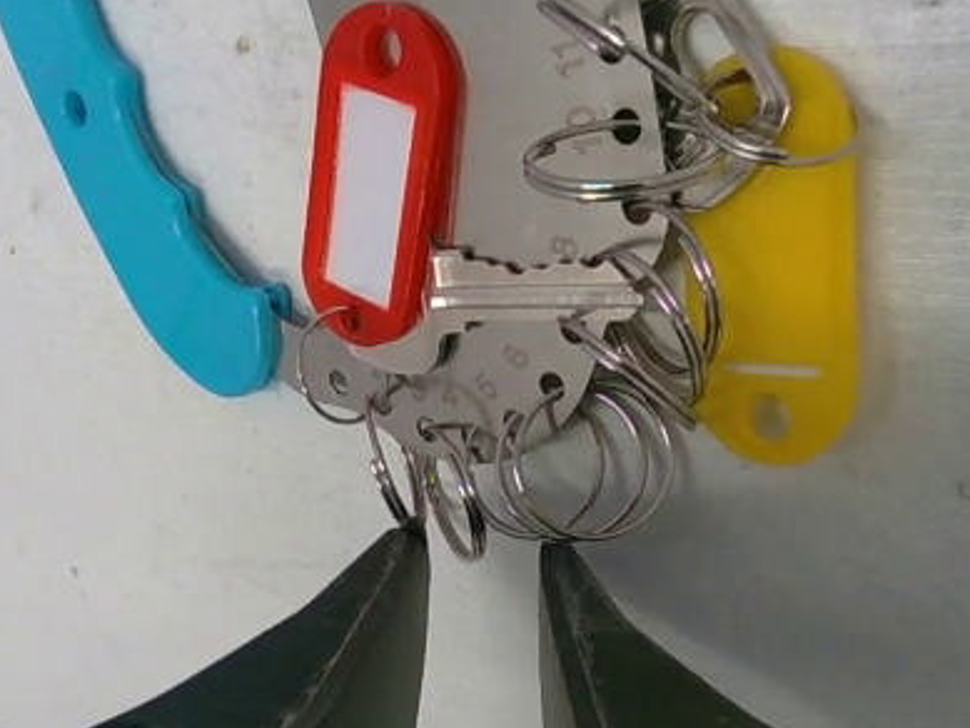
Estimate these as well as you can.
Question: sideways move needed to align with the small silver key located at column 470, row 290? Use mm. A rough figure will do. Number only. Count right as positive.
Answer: -1

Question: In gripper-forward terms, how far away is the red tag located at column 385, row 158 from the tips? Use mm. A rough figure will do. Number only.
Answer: 36

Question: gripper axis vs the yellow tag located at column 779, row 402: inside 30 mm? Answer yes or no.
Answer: no

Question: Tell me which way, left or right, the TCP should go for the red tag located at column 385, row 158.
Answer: left

